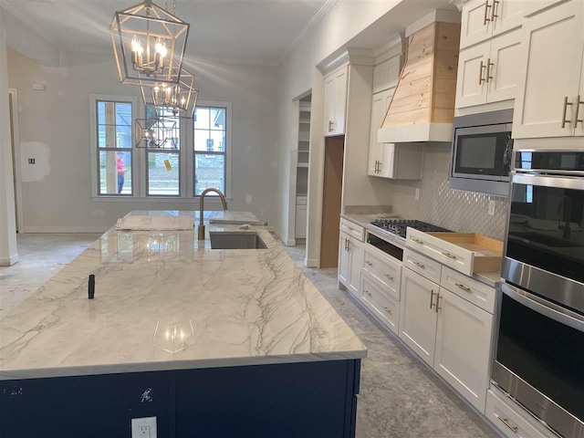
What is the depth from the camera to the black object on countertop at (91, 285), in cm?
167.5
